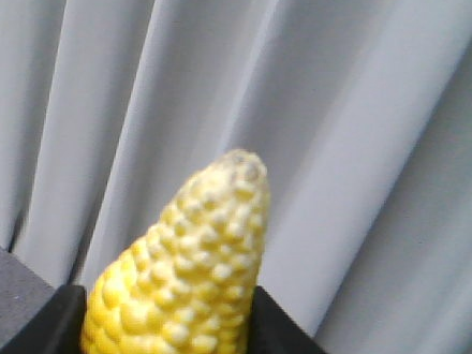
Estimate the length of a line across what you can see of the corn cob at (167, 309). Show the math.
Physical size ≈ 3.1 cm
Edge pixels: (89, 298), (247, 322)
Apparent size = √((247 − 89)² + (322 − 298)²) = 160 px
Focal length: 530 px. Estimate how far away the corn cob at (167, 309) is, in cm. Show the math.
Distance = focal length × physical size / apparent size = 530 × 3.1 / 160 = 10.3 cm
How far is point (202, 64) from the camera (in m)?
0.595
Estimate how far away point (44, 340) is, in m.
0.089
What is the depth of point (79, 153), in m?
0.720
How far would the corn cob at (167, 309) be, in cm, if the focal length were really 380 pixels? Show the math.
Distance = focal length × physical size / apparent size = 380 × 3.1 / 160 = 7.4 cm
